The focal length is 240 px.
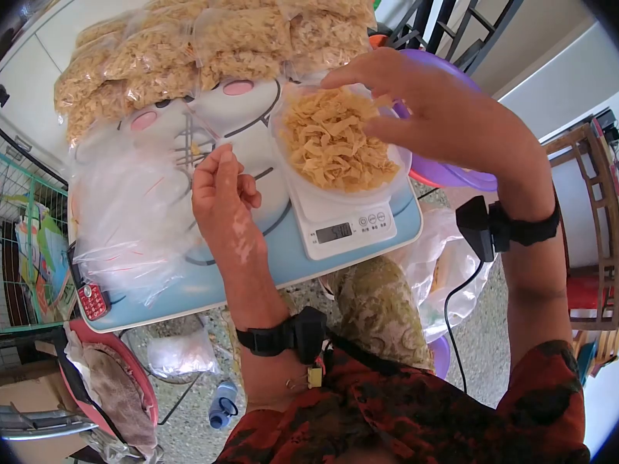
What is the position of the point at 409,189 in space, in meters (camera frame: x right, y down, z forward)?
(0.166, -0.071, 0.368)

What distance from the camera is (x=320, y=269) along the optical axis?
313 mm

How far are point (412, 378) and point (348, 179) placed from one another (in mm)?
271

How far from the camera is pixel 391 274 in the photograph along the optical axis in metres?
0.36

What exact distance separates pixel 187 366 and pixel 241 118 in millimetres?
749

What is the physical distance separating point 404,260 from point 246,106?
1.485 feet

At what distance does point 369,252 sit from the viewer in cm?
32.4

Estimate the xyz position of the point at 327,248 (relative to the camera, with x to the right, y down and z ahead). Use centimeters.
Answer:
(2.3, 2.0, 30.2)

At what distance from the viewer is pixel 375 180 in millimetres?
257

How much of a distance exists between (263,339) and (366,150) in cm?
23.8

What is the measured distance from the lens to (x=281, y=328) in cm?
25.2

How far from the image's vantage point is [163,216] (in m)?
0.27

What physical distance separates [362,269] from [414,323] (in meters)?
0.15

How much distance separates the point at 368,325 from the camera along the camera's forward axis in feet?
1.21

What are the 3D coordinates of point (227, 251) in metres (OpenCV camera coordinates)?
(-0.077, 0.019, 0.215)

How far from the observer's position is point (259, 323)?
0.24 meters

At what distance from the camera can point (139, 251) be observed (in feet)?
0.83

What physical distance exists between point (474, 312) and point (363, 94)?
47.00 inches
